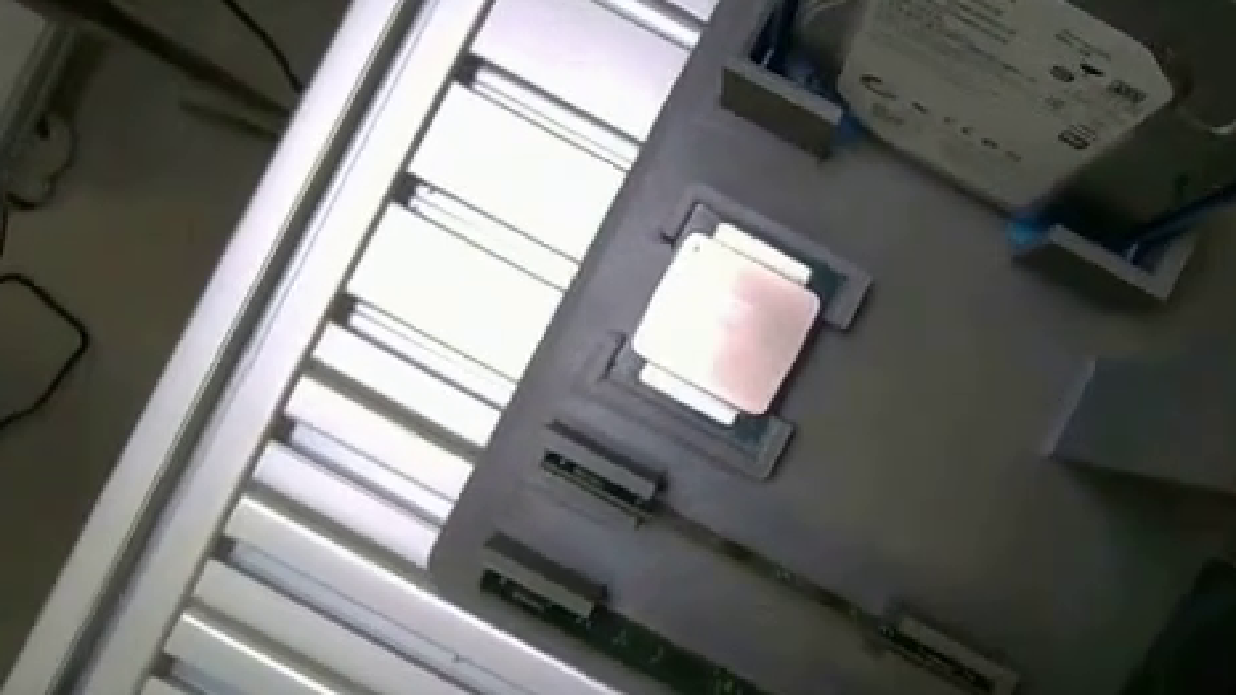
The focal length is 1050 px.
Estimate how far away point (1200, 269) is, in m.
0.297
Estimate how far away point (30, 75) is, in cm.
103.4
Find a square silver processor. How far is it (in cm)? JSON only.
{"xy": [733, 309], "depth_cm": 28.4}
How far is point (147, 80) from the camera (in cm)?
114.8
